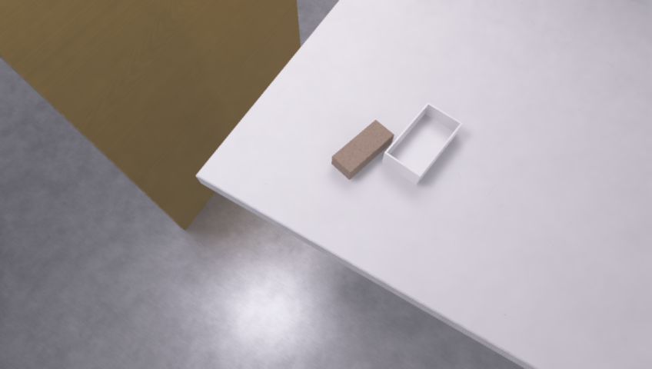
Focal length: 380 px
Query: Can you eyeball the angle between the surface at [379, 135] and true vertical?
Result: 90 deg
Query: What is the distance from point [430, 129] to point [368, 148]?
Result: 11.4 centimetres
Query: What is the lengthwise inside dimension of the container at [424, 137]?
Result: 11.1 centimetres
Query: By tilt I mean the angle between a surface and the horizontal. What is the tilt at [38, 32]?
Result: 90 deg
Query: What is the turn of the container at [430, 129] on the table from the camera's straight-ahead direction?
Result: 40 deg
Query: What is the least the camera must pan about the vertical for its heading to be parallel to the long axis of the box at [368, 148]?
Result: 47 deg
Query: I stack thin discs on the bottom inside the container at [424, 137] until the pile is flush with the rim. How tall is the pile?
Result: 2.5 centimetres
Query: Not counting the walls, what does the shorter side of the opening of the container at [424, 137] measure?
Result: 5.7 centimetres
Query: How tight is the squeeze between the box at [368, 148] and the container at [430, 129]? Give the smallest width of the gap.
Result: 0.8 centimetres
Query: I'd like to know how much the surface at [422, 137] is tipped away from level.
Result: 0 deg
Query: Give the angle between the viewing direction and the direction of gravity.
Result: 26 deg
